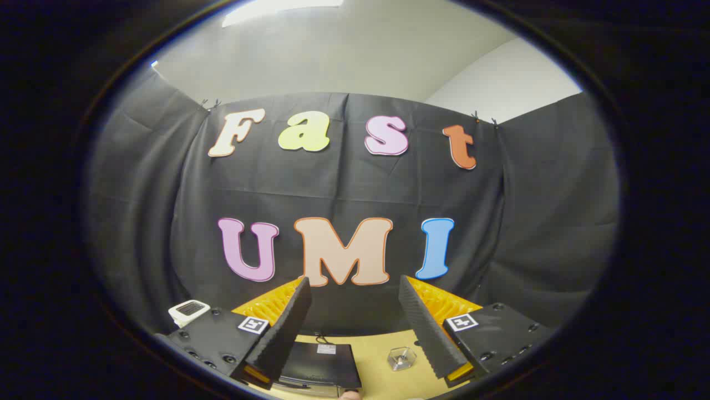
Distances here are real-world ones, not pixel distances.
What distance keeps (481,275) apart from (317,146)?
108.0cm

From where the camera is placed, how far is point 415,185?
715mm

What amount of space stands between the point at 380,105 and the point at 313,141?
402mm

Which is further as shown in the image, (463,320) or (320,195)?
(320,195)

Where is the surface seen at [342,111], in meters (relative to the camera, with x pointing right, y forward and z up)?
(-0.080, 0.743, 0.517)

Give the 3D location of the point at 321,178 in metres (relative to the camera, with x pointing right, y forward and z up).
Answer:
(-0.144, 0.679, 0.126)

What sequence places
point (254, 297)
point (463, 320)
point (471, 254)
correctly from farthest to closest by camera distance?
point (471, 254)
point (254, 297)
point (463, 320)

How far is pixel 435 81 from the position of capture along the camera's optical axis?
154.7cm

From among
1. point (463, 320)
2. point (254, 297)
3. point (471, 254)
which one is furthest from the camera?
point (471, 254)

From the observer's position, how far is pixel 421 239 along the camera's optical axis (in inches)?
26.99

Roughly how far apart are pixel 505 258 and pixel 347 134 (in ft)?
3.362

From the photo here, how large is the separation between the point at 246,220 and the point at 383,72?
2.170 metres

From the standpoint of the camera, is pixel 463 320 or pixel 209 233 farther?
pixel 209 233

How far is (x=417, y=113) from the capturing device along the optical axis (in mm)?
779

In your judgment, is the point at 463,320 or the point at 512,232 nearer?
the point at 463,320

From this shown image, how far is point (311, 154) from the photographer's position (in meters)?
0.695

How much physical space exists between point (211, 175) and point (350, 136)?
2.291ft

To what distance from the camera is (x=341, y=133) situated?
71.6cm

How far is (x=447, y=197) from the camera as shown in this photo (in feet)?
2.383

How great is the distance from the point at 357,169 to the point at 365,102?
43.8cm

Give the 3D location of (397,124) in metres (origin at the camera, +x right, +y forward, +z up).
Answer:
(0.180, 0.753, 0.441)

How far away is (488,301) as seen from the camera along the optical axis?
2.139 feet

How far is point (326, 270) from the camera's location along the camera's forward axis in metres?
0.629
